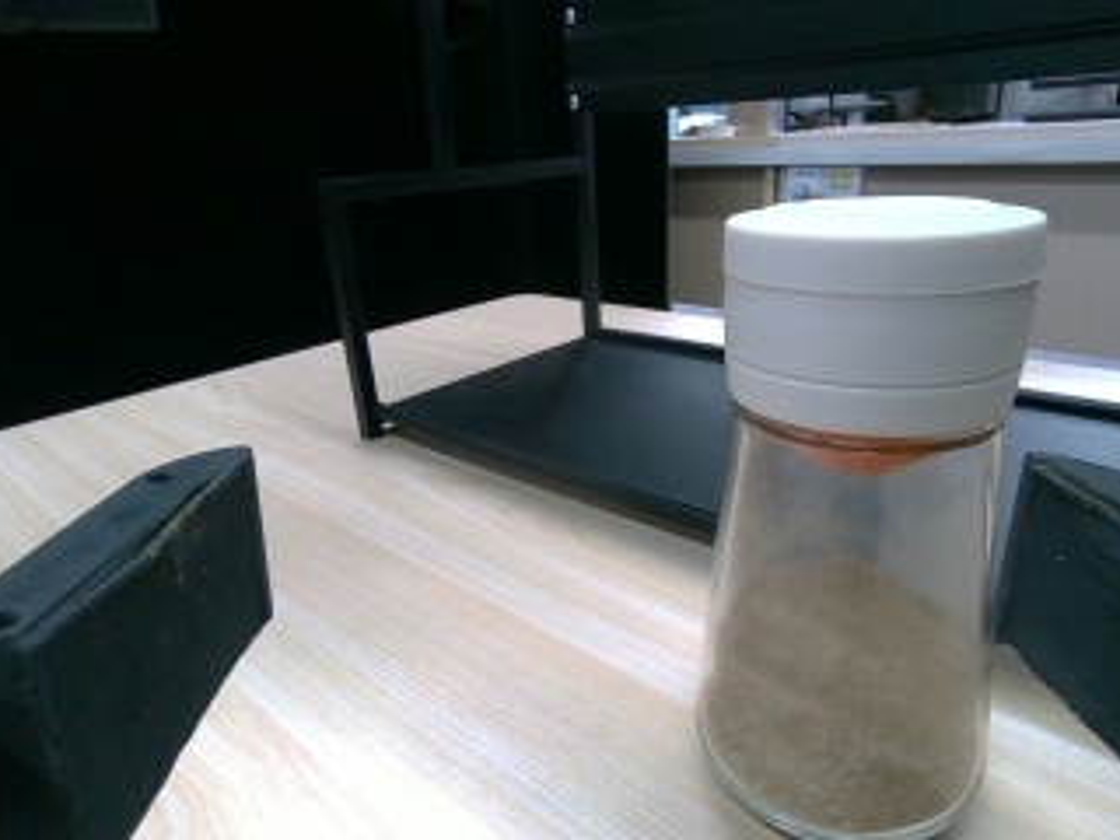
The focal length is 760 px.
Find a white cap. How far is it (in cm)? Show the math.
Pixel: (880, 285)
Endpoints: (726, 316), (1030, 316)
Size in the image = 1030 − 726 = 304 px
Real size ≈ 5.5 cm
Distance from the camera = focal length × real size / size in the image = 760 × 5.5 / 304 = 13.8 cm
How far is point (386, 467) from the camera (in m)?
0.383
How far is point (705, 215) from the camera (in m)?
1.868
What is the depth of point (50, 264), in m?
1.148
